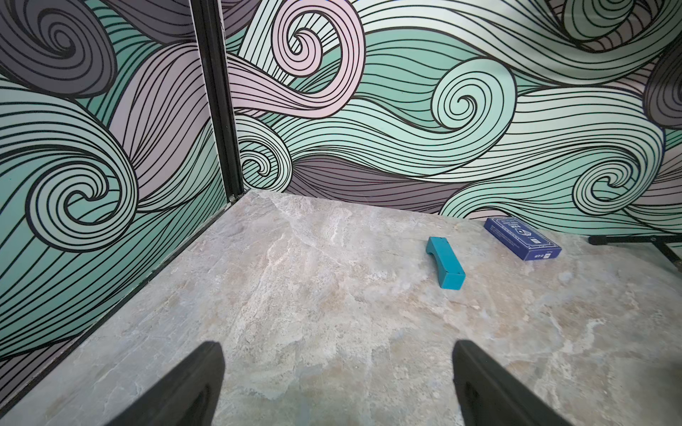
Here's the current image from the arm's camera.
Input: Quick check: is the end effector to the right of the storage box at (531,246)?
Output: no
Input: Is the teal block at (451,272) within reach for the gripper fingertips if they can only go 56 cm in a straight line?
Output: yes
